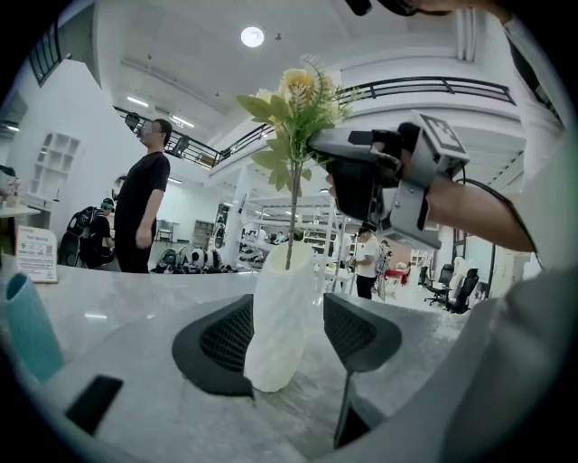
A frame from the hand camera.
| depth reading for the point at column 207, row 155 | 4.5 m |
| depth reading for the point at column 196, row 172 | 4.0 m |
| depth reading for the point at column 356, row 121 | 1.4 m |
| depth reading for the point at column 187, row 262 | 2.1 m |
